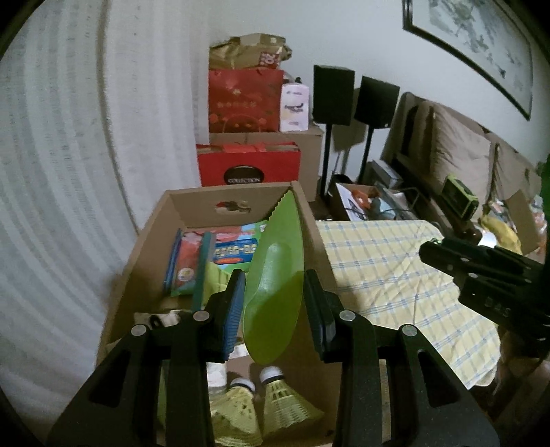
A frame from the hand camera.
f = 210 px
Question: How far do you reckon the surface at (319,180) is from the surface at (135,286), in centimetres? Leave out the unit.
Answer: 102.7

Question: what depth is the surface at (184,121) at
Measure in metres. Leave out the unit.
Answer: 0.377

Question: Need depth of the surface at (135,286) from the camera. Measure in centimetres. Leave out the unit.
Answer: 20.7

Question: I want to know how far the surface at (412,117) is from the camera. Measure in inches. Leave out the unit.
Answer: 33.2

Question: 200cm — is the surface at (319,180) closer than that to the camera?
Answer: Yes

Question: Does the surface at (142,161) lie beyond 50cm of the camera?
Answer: No

